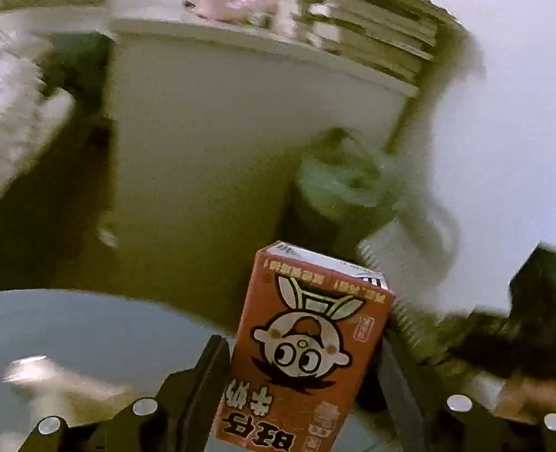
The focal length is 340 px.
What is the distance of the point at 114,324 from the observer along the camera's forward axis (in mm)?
251

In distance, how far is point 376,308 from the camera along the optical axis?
97 mm

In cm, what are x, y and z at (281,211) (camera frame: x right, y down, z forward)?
(0.7, -3.2, 75.1)

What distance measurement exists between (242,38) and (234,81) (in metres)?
0.080

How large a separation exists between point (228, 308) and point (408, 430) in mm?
877

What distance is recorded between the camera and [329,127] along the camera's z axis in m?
0.654

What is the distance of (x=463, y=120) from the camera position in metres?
0.573

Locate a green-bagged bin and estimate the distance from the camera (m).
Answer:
(342,187), 0.540 m

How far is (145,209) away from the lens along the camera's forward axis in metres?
0.659

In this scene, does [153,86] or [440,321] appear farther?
[153,86]

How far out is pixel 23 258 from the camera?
2.205 ft

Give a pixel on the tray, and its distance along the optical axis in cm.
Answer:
[145,321], 26.4 cm

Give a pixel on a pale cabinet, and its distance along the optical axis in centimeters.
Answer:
(227,154), 63.4 centimeters

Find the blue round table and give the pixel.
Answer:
(35, 325)

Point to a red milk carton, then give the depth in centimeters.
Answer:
(310, 325), 9.9 centimeters

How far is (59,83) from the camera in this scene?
98.9cm

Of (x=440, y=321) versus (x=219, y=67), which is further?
(x=219, y=67)

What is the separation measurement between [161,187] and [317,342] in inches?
23.74

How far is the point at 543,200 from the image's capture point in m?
0.418

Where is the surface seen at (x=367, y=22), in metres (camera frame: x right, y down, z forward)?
(0.158, -0.387, 0.542)

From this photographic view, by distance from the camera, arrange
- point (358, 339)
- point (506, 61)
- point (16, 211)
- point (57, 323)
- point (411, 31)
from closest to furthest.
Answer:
point (358, 339)
point (57, 323)
point (506, 61)
point (411, 31)
point (16, 211)

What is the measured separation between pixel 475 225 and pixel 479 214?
0.022 m
